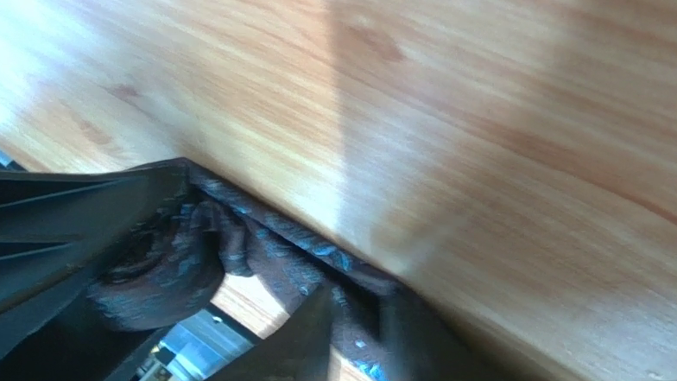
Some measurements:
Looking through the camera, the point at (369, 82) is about 9.3 cm away.
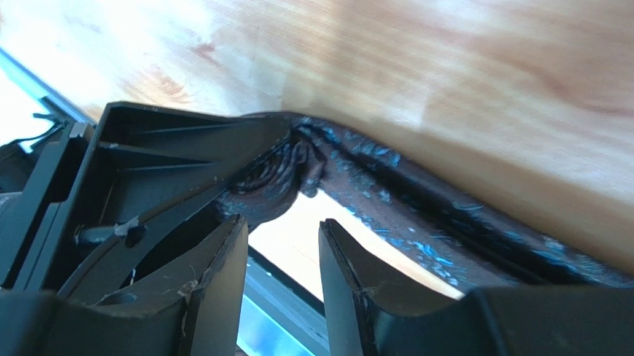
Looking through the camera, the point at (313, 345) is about 41.1 cm away.
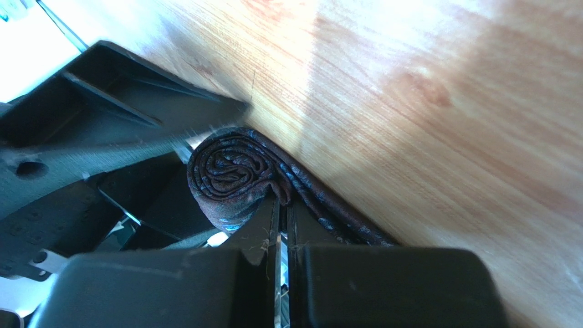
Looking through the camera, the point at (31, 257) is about 13.9 cm away.
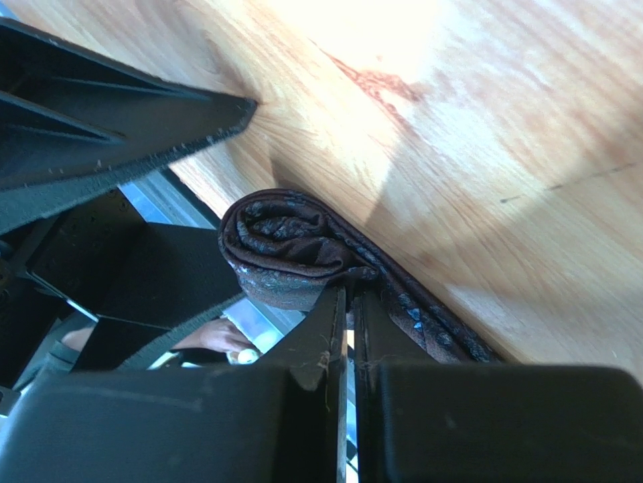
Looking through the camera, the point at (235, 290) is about 18.9 cm away.
